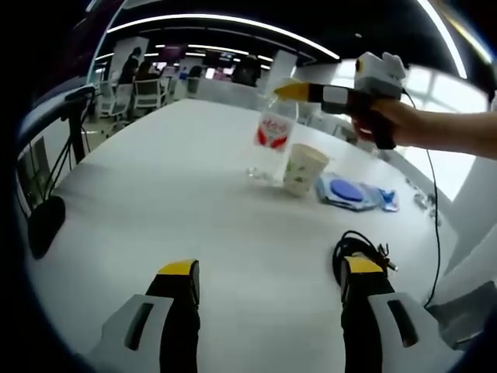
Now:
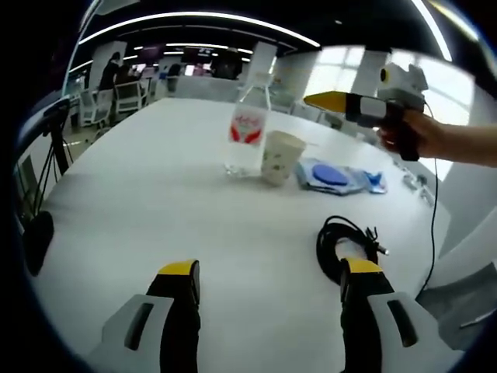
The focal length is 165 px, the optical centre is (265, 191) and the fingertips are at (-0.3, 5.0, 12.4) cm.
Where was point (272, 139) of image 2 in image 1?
[297, 152]
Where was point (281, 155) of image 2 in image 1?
[305, 168]
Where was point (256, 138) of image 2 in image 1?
[282, 144]
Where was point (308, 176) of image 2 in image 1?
[327, 191]
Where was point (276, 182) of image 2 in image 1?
[297, 193]
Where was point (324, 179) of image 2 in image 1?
[341, 194]
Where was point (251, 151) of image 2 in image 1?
[276, 158]
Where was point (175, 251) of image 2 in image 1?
[185, 250]
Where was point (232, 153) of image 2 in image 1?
[257, 160]
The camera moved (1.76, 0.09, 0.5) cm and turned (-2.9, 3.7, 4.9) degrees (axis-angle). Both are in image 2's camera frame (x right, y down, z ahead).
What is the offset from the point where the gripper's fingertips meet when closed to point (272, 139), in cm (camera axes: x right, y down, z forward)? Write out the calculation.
Same point in image 1: (297, 152)
Lens distortion: small
Corrected for the turn = (297, 152) rotated by (2.9, -3.7, -4.9) degrees = (283, 141)
Shift in x = 283 − 272 = 11 px
Pixels from centre = 283 − 265 = 18 px
Depth = (focal length × move right − pixels from centre × move ahead) ÷ shift = (165 × 1.76 − 18 × 0.5) ÷ 11 = (290.4 − 9) ÷ 11 = 281.4 ÷ 11 = 25.6 cm
Right of the camera ≈ 1.3 cm
Down from the camera ≈ -8.4 cm
From the fingertips = (right, down, depth) − fingertips = (1.3, -8.4, 25.6) − (-0.3, 5.0, 12.4) = (1.6, -13.4, 13.2) cm
Between the fingers? no
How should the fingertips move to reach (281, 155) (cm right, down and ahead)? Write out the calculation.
Same point in image 1: (305, 168)
Lens distortion: small
Corrected for the turn = (305, 168) rotated by (2.9, -3.7, -4.9) degrees = (292, 157)
Shift in x = 292 − 281 = 11 px
Pixels from centre = 292 − 265 = 27 px
Depth = (focal length × move right − pixels from centre × move ahead) ÷ shift = (165 × 1.76 − 27 × 0.5) ÷ 11 = (290.4 − 13.5) ÷ 11 = 276.9 ÷ 11 = 25.2 cm
Right of the camera = (x − centre x) × depth ÷ focal length = (281 − 265) × 25.2 ÷ 165 = 2.4 cm
Down from the camera = (y − centre y) × depth ÷ focal length = (155 − 191) × 25.2 ÷ 165 = -5.5 cm
From the fingertips = (right, down, depth) − fingertips = (2.4, -5.5, 25.2) − (-0.3, 5.0, 12.4) = (2.7, -10.5, 12.8) cm
Between the fingers? no
